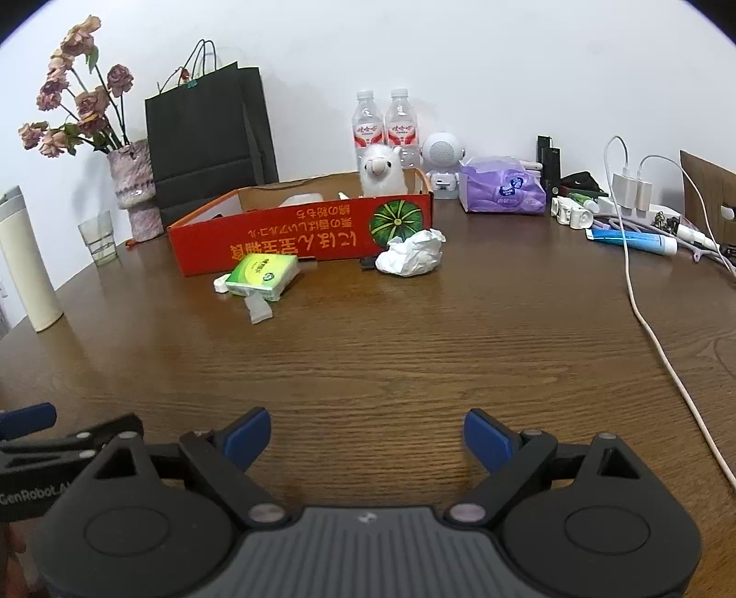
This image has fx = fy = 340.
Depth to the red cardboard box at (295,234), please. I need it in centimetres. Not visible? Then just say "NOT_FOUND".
36.7
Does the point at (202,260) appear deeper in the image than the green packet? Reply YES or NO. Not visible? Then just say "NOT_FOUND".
YES
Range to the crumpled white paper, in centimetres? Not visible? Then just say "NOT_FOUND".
31.5
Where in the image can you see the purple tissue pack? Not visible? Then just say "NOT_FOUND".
(503,192)
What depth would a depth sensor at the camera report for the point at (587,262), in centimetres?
33.8
